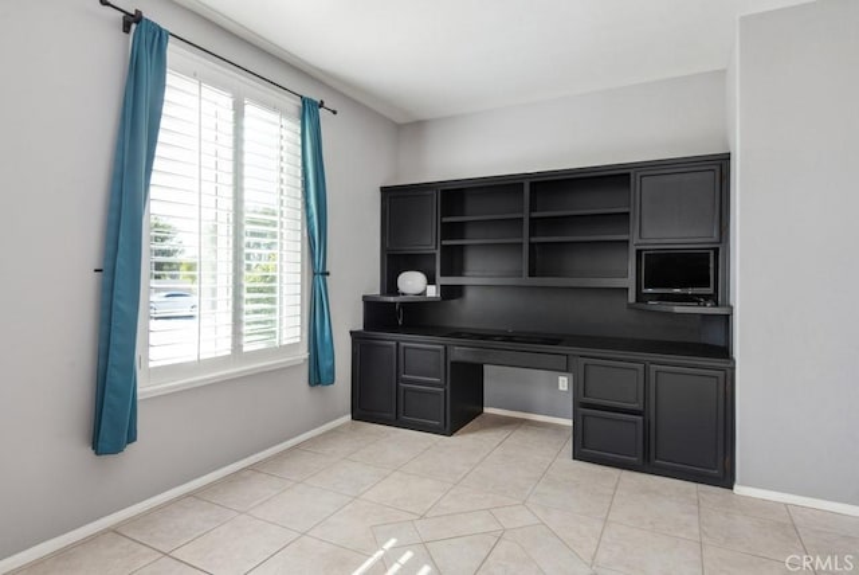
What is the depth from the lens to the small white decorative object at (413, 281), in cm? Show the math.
Opposite edges: (396, 283), (427, 283)
Real span across the view ≈ 27.7 cm
Span in pixels = 427 - 396 = 31 px
Focal length ≈ 470 px
Distance from the camera = focal length · real span / span in pixels = 470 · 27.7 / 31 = 420.0 cm
